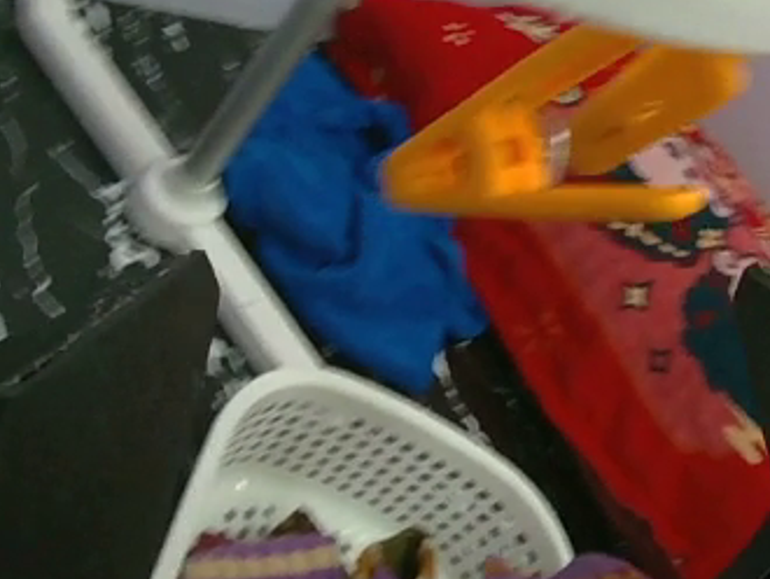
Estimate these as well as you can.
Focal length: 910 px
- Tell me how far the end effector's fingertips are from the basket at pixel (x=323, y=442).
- 41.7cm.
